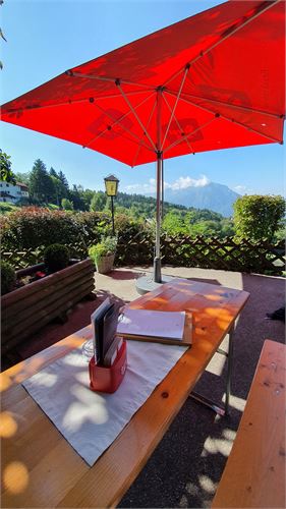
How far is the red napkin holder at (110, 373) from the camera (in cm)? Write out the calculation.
Edge pixels: (124, 340), (92, 390)
Physical span: about 18.7 cm
Span in the image = sqrt((124 - 92)^2 + (390 - 340)^2) = 59 px
Focal length: about 240 px
Depth = focal length * physical span / span in the image = 240 * 18.7 / 59 = 76.1 cm
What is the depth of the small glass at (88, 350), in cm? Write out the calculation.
Edge pixels: (88, 339), (88, 362)
Physical span: about 9.0 cm
Span in the image = 362 - 339 = 23 px
Depth = focal length * physical span / span in the image = 240 * 9.0 / 23 = 93.9 cm
